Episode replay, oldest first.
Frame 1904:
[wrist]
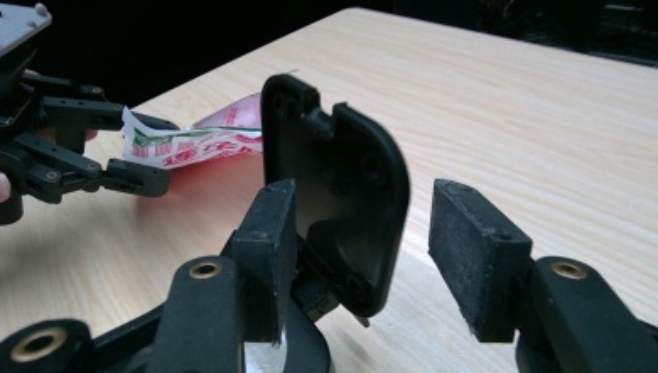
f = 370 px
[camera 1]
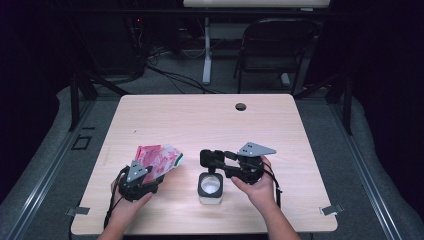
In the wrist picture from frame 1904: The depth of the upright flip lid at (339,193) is 11.7cm.
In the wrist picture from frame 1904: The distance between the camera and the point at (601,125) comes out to 32.3cm.
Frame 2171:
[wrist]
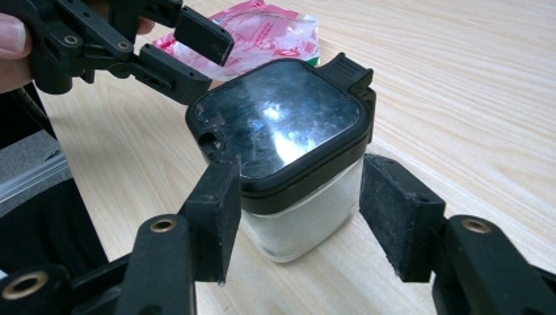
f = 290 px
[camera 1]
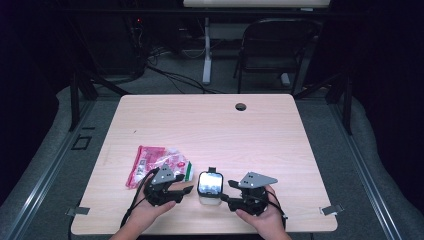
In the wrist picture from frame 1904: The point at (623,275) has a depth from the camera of 22.0cm.
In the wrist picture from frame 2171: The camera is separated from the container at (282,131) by 12.5cm.
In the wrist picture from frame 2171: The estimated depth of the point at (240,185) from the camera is 11.1cm.
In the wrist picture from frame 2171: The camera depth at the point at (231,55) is 28.8cm.
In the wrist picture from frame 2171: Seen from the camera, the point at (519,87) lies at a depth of 24.7cm.
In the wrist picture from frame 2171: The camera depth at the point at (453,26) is 32.1cm.
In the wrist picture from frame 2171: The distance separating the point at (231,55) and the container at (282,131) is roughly 19.3cm.
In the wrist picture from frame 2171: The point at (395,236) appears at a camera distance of 7.8cm.
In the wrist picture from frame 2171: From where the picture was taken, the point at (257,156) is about 11.8cm away.
